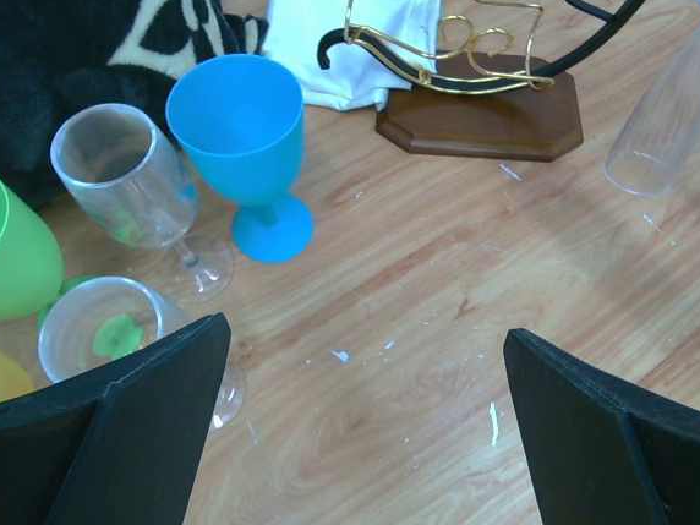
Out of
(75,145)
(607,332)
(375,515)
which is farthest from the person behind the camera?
(607,332)

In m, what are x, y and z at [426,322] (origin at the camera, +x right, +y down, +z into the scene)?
(0.067, 0.053, 0.418)

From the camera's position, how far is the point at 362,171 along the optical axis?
480 mm

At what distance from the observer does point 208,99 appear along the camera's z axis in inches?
13.00

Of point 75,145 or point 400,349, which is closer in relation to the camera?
point 75,145

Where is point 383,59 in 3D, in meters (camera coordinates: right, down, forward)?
(0.031, -0.188, 0.445)

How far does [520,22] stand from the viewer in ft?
1.867

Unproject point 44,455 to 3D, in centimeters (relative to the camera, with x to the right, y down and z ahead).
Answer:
(-4.3, 2.7, 6.8)

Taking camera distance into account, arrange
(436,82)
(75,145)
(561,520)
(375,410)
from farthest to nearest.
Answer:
(436,82), (375,410), (75,145), (561,520)

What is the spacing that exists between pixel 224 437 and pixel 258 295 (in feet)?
0.398

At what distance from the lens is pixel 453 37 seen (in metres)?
0.555

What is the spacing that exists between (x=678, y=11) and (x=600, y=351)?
1.534 feet

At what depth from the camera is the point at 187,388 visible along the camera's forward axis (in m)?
0.120

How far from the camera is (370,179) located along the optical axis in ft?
1.565

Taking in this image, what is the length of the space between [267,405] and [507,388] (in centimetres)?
20.0

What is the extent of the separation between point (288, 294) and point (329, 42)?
0.791ft

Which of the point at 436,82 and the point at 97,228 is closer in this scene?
the point at 97,228

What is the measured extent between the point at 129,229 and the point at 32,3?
152 millimetres

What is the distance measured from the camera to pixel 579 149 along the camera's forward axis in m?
0.494

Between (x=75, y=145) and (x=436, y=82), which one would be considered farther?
(x=436, y=82)

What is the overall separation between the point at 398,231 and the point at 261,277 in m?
0.134

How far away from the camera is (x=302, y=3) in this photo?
0.548 m

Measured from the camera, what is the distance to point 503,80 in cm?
48.5
